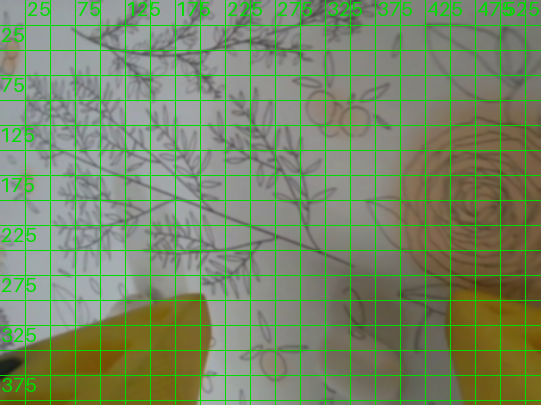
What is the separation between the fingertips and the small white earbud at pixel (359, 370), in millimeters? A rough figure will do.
28 millimetres
